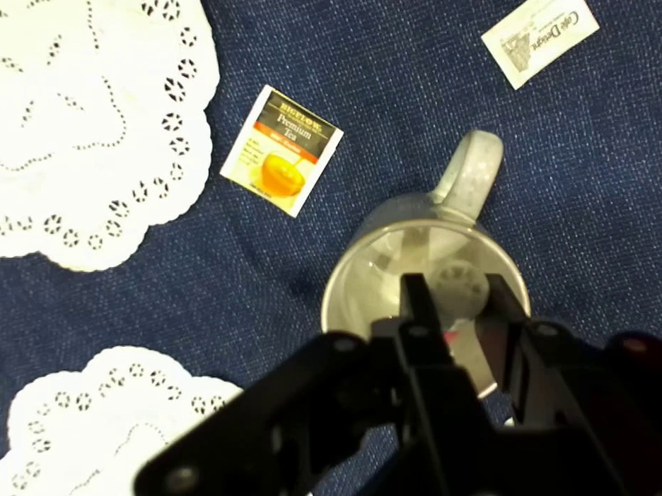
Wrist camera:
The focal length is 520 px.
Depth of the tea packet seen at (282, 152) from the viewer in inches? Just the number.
13.0
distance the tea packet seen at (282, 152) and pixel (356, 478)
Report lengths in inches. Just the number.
9.7
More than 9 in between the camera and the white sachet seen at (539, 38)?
Yes
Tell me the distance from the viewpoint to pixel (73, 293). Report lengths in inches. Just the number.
14.8
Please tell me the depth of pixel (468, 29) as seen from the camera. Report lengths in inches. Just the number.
11.9
